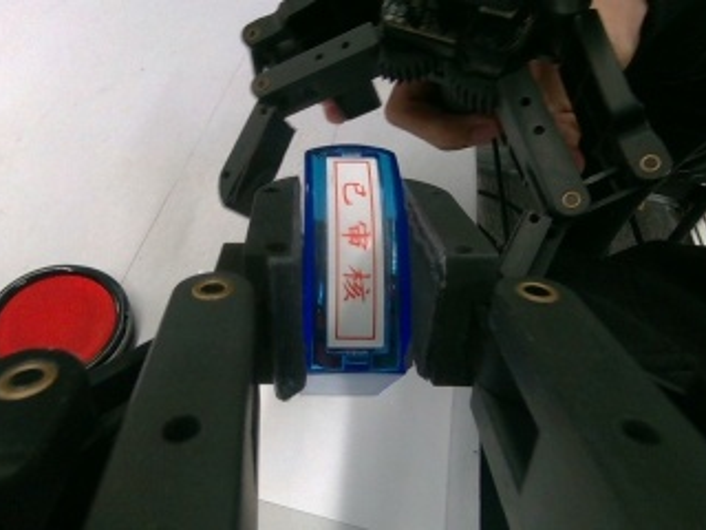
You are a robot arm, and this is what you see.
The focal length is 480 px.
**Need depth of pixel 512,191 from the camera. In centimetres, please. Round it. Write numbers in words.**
One hundred twenty-three centimetres.

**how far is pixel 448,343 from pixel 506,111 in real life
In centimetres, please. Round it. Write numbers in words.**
Nine centimetres.

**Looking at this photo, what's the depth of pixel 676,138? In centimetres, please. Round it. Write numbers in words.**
Thirty-five centimetres.

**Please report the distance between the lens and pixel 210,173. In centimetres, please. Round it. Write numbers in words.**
Thirty-one centimetres.

